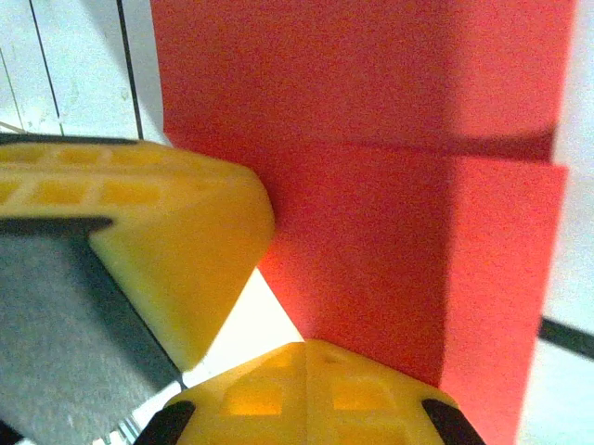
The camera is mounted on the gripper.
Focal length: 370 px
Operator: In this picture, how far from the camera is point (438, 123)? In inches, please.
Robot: Approximately 2.2 inches
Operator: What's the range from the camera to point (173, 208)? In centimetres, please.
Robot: Approximately 6.3 centimetres
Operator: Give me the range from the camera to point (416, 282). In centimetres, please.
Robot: Approximately 6.5 centimetres
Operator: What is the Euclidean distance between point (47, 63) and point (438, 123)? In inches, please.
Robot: Approximately 8.1 inches
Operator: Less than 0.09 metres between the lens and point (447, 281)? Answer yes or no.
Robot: Yes
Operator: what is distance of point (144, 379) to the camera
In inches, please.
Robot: Approximately 2.7 inches
